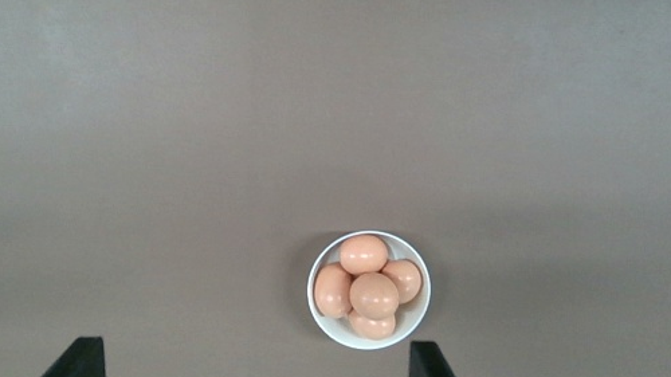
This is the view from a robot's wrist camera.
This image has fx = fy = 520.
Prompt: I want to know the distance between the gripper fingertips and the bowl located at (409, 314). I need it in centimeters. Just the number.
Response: 38.2

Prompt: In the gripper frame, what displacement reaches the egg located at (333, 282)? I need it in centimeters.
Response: right by 5.0, then down by 9.4, then forward by 32.8

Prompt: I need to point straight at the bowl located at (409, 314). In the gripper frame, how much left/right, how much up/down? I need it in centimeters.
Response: right by 12.7, then down by 13.0

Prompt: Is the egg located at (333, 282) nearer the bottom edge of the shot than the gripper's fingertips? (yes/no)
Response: no

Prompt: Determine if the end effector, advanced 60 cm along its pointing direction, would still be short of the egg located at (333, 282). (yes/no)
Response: no

